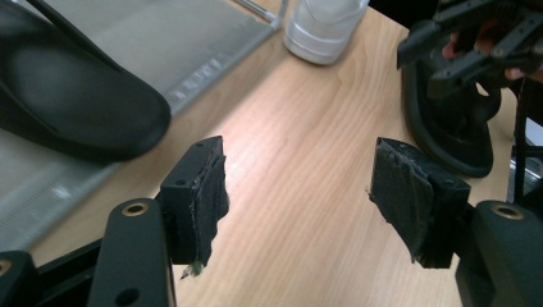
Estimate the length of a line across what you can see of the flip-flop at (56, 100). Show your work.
Actual span ≈ 9.9 cm
Endpoints: (26, 139), (98, 47)
Apparent span = sqrt((98 - 26)^2 + (139 - 47)^2) = 117 px
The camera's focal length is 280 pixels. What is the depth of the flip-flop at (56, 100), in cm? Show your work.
Distance = focal length * actual span / apparent span = 280 * 9.9 / 117 = 23.7 cm
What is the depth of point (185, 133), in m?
0.28
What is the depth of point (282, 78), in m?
0.35
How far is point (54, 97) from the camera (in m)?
0.23
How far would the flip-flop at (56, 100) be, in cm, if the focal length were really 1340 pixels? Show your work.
Distance = focal length * actual span / apparent span = 1340 * 9.9 / 117 = 113.4 cm
